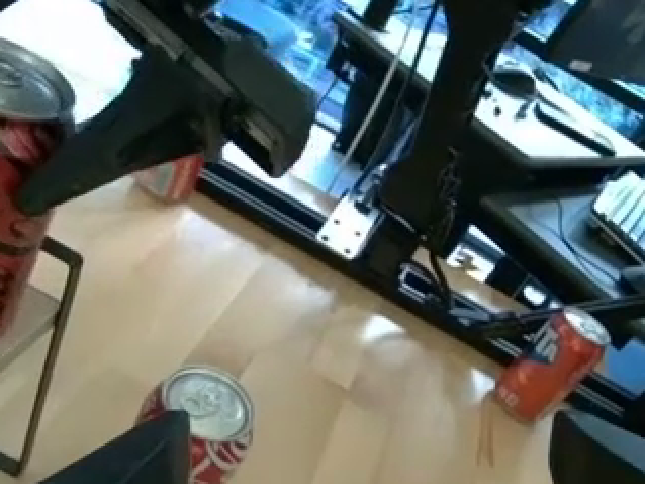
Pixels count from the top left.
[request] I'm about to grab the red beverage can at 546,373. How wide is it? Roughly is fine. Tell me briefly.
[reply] About 60 mm across.
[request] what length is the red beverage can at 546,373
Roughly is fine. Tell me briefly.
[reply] Estimated 133 mm.
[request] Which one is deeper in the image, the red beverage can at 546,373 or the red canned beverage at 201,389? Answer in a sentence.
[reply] The red beverage can is deeper.
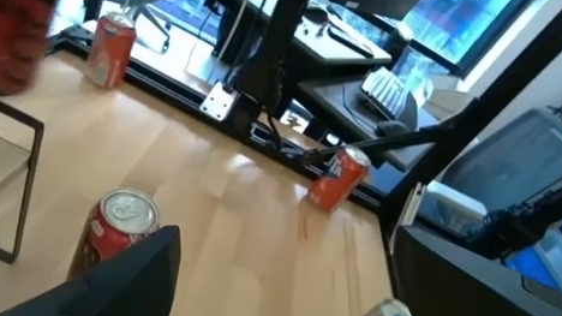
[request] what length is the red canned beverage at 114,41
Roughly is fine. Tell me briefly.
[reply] Estimated 129 mm.
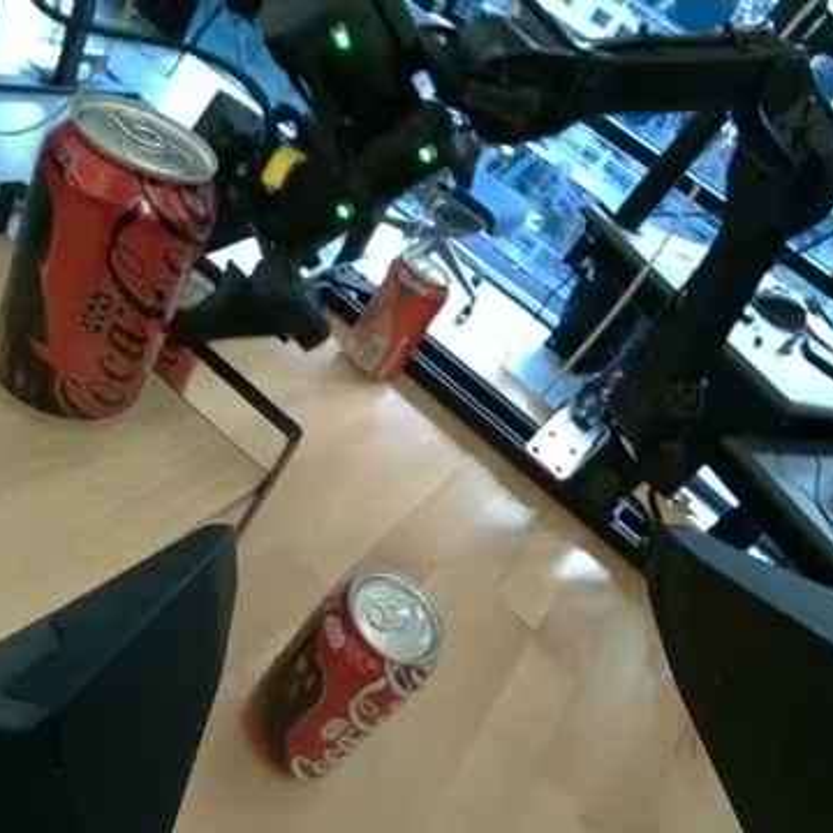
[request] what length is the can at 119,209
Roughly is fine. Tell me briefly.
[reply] Estimated 128 mm.
